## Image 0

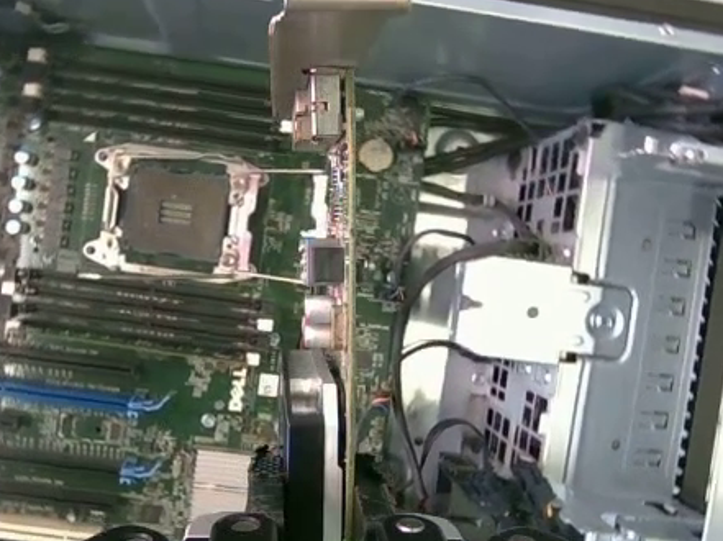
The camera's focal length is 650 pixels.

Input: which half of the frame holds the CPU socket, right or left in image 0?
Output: Left
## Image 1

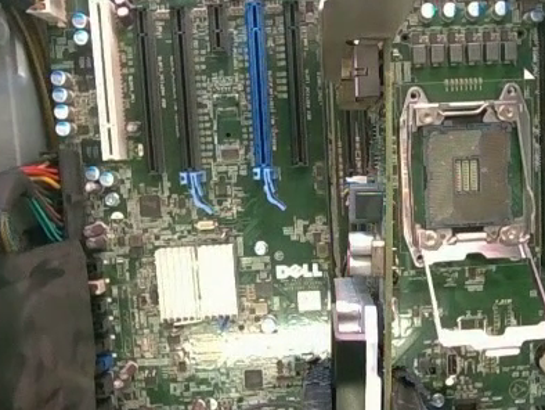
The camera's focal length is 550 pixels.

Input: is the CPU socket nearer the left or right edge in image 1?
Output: Right
